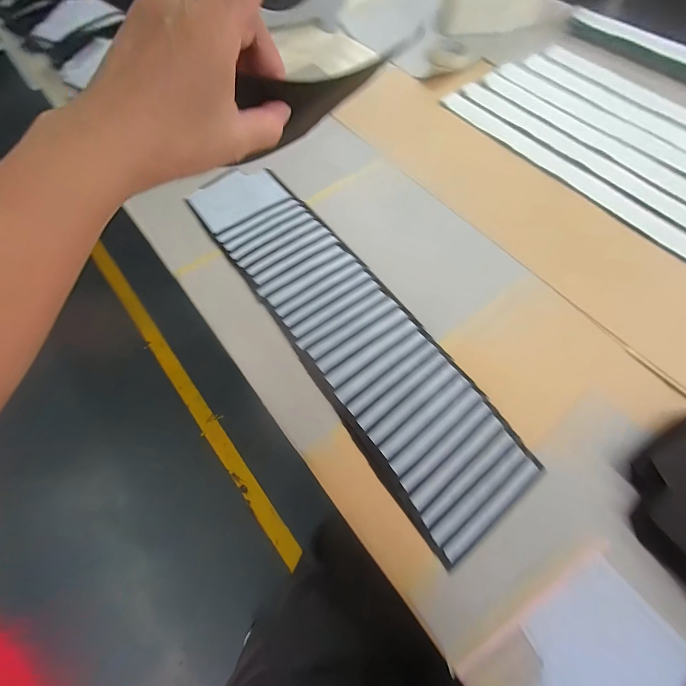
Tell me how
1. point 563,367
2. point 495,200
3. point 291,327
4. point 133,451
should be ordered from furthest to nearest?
point 133,451 → point 495,200 → point 563,367 → point 291,327

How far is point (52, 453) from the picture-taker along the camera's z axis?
89.8 cm

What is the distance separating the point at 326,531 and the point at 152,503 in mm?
797

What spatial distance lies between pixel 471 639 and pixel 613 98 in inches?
40.99

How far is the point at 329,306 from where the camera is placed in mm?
486

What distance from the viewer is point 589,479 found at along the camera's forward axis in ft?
1.256

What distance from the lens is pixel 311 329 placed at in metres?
0.467

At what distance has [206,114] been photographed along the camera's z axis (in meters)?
0.167

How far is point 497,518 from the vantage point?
36.4 centimetres

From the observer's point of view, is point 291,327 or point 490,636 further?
point 291,327

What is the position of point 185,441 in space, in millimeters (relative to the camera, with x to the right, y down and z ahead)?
(-554, 346, 1093)

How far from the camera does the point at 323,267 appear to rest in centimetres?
51.3

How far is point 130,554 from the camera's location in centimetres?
93.7

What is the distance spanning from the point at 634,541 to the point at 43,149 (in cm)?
61.3

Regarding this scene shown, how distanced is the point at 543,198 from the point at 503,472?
1.980 feet

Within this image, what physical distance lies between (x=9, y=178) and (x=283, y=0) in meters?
0.914

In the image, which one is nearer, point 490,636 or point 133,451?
point 490,636

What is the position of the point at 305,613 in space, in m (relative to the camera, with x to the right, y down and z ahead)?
(-0.050, 0.358, 0.412)

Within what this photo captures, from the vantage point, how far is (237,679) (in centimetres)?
38.0

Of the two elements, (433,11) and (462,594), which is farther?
(433,11)

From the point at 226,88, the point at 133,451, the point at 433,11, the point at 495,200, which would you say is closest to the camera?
the point at 226,88

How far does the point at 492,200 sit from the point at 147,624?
1448 millimetres

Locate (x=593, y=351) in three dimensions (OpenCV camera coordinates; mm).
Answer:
(389, 13, 484)
